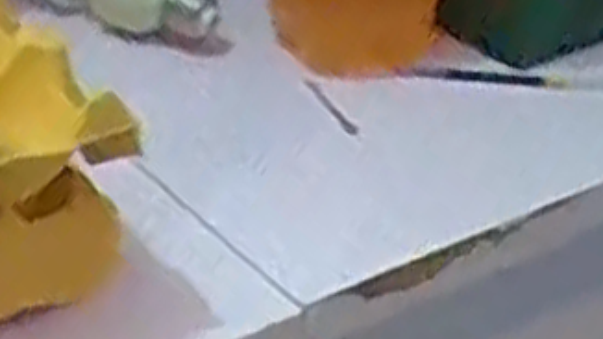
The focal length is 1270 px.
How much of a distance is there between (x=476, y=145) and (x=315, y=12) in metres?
0.12

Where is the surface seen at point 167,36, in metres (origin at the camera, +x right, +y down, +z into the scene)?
(-0.072, -0.072, 0.685)

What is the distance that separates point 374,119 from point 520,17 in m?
0.33

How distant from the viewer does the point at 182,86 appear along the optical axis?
0.71 m

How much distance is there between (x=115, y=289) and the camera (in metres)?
0.47

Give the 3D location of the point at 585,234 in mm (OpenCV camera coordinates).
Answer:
(131, 31, 614)

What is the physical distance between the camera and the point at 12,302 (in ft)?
1.51

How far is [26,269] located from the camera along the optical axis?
0.46 meters

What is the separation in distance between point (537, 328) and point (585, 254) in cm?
7.1

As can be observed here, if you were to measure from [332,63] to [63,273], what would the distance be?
0.32m

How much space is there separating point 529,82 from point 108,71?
0.23m

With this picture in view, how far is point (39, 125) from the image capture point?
424 mm

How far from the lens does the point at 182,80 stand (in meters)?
0.71

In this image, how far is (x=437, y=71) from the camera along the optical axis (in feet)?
2.20

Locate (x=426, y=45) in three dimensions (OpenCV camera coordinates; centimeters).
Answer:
(6.5, -6.5, 68.7)

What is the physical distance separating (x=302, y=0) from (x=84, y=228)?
11.89 inches

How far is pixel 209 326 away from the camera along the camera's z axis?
0.48 meters

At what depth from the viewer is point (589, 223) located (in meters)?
0.61
